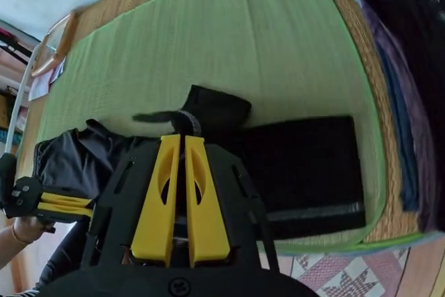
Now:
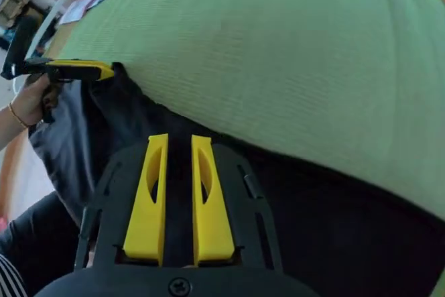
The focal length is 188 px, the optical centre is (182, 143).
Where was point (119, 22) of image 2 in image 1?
[82, 88]
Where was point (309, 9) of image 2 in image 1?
[197, 40]
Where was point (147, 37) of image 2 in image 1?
[106, 94]
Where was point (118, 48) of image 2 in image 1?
[87, 108]
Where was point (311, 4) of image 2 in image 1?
[198, 35]
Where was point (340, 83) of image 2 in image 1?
[222, 78]
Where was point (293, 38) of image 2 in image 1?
[190, 64]
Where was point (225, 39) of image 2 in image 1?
[154, 80]
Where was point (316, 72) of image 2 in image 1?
[207, 78]
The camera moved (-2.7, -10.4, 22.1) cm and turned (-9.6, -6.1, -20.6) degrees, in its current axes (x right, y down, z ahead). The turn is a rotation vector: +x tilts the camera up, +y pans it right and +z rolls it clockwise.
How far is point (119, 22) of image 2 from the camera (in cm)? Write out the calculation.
Same point in image 1: (82, 88)
Lens distortion: too large to triangulate
Depth: about 60.3 cm
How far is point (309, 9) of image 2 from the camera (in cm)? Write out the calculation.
Same point in image 1: (197, 40)
Lens distortion: too large to triangulate
Depth: about 28.4 cm
